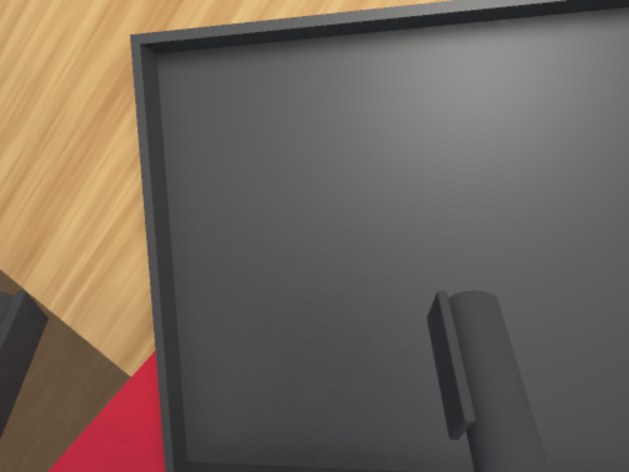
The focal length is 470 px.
Pixel x=58, y=360 is further than pixel x=301, y=1 by how much? Reply in plain English. Taking pixel x=301, y=1 as the reference, pixel x=58, y=360 is farther away by 41.1 inches.
Depth-wise, how much farther is pixel x=371, y=441 than pixel x=598, y=6? Reply in plain English. Pixel x=371, y=441 is farther from the camera than pixel x=598, y=6 by 1.6 inches.
The tray @ x=381, y=213: less than 20 inches from camera? Return a boolean. true
For this image, determine the depth of pixel x=209, y=400. Reply in plain English. The distance from the camera to pixel x=209, y=400 is 9.9 inches.
